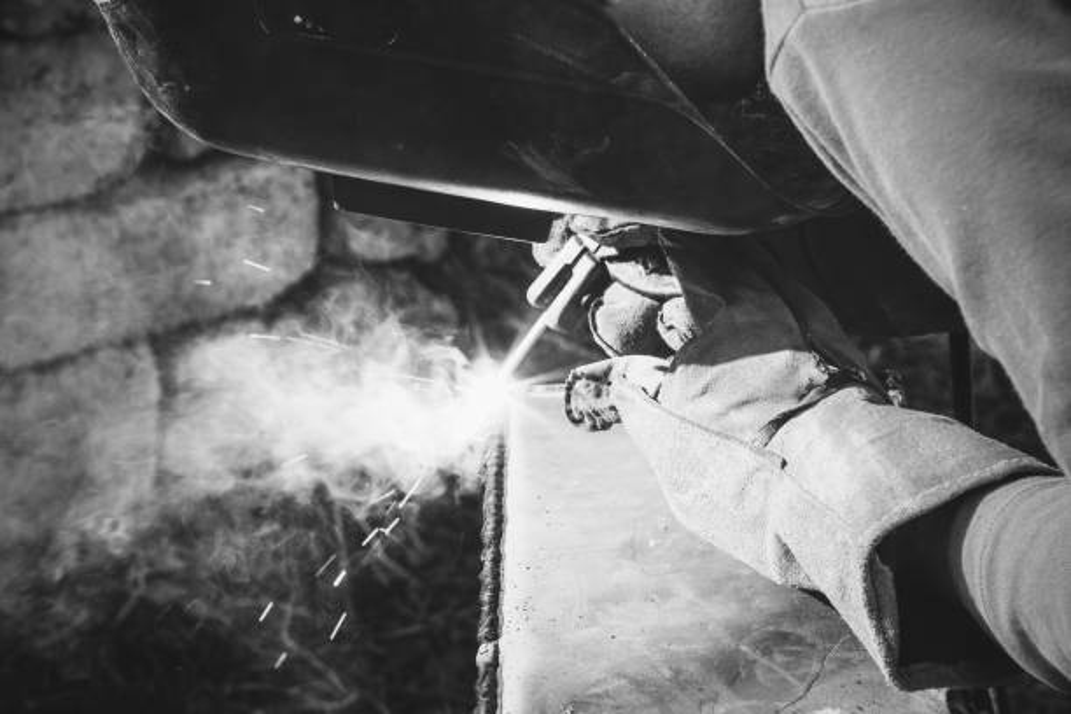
How much is the width of the leather welding glove at column 791, row 445? I need it in inches. Digits only.

5.1

How far does the leather welding glove at column 791, row 445 lie from the point of view of this shot? I need it in inches. Digits only.

15.0

